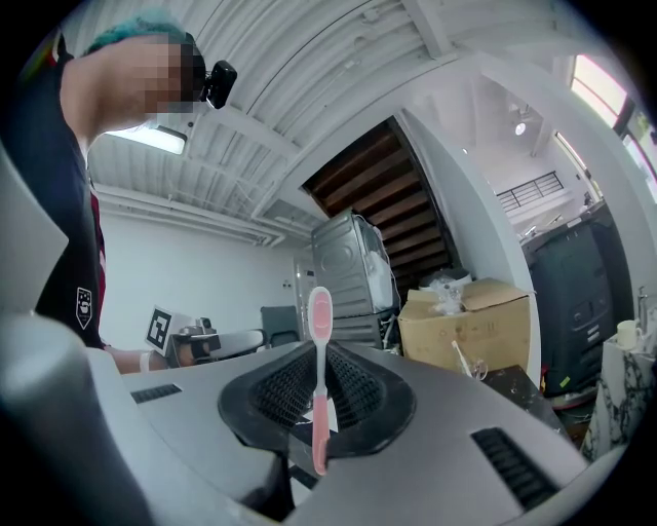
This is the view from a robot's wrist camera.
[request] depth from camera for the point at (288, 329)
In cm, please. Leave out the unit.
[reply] 228.6
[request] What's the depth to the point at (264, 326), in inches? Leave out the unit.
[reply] 78.8
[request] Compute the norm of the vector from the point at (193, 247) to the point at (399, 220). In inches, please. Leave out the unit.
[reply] 117.0
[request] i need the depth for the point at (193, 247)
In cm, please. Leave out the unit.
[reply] 181.7
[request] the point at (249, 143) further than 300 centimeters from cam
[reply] No
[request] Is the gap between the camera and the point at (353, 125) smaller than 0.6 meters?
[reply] No
